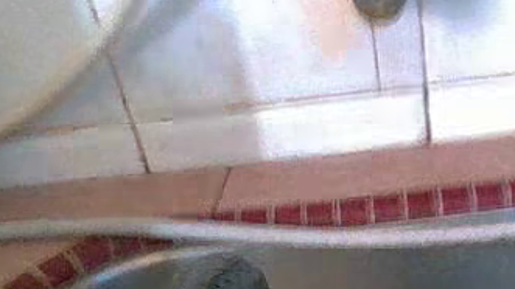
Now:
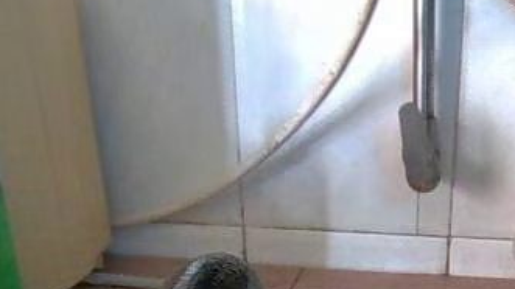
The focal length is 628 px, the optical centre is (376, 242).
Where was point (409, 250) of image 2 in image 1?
[373, 116]
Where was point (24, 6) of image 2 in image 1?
out of view
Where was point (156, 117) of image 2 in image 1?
out of view
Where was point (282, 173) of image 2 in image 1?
[166, 32]
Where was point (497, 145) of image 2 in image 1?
out of view
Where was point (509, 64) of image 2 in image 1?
out of view
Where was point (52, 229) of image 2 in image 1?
out of view
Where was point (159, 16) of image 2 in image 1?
out of view
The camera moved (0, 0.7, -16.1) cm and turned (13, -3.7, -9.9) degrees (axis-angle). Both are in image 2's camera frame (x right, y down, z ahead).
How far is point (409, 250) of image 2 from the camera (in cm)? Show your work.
In image 1: (373, 116)
Lens distortion: small
Without the rotation = (373, 116) rotated by (-13, 3.7, 9.9) degrees = (422, 264)
Parallax in y = 264 - 250 = 14 px
Pixels from centre = 264 - 242 = 22 px
Depth = (focal length · move down - pixels from centre · move ahead) / parallax = (628 · 0.7 - 22 · (-16.1)) / 14 = (439.6 - (-354.2)) / 14 = 793.8 / 14 = 56.7 cm
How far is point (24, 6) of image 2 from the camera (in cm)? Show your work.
In image 1: out of view, so can't triangulate
Estimated depth ≈ 42.3 cm
